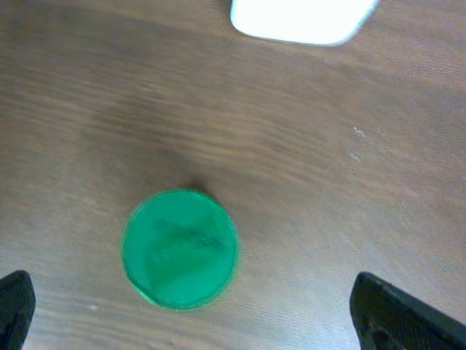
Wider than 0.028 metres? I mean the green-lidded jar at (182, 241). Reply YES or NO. YES.
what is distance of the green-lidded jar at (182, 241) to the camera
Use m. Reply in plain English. Depth: 0.17 metres.
